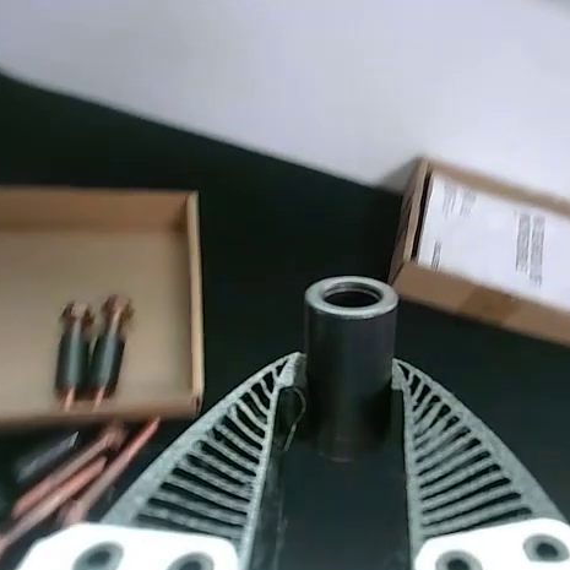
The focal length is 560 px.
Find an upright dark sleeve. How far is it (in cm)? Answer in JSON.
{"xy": [348, 323], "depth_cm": 11.5}
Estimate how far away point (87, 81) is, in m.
0.46
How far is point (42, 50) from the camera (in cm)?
43.5
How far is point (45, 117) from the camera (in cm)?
47.1
